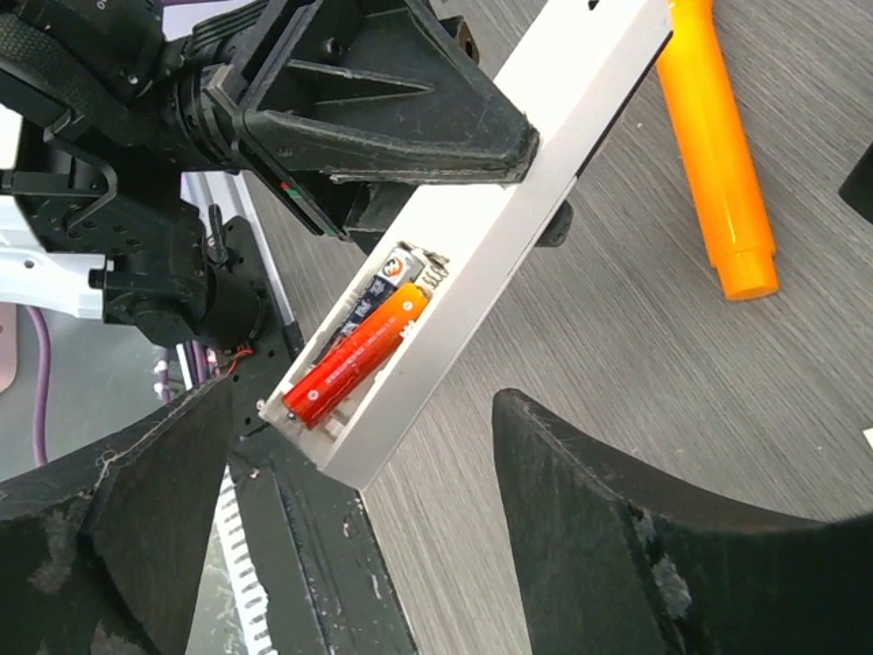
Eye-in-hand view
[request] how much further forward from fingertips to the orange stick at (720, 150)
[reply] Roughly 20 cm ahead of the tips.
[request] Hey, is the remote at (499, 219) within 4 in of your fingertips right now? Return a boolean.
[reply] True
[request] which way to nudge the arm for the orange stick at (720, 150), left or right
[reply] Right, judging by the image.
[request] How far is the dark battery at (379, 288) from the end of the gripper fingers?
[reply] That's about 3 cm.
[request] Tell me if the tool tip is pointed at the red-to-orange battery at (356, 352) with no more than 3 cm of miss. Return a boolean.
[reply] True
